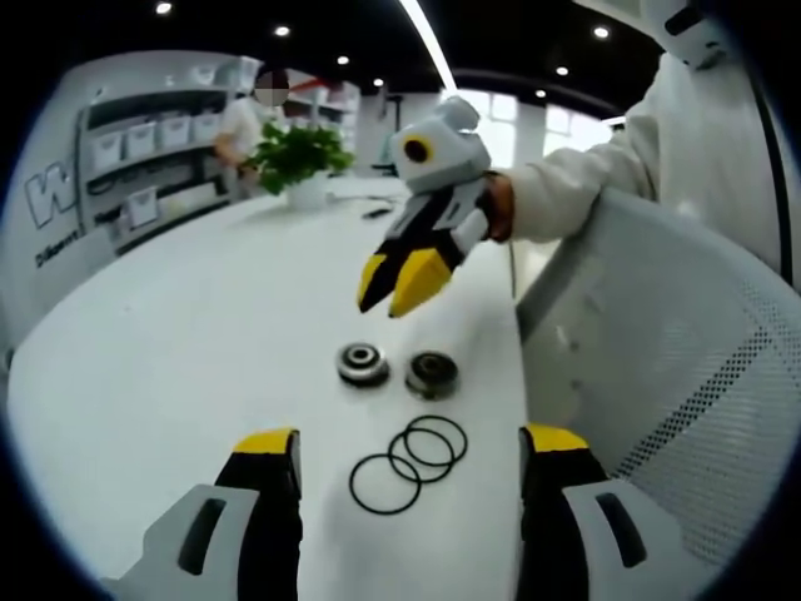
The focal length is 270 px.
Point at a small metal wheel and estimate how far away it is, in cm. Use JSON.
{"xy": [363, 366], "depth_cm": 20.3}
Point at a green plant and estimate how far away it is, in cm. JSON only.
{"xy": [288, 157], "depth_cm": 64.7}
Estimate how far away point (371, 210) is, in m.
0.76
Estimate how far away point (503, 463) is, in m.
0.15
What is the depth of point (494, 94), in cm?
351.4
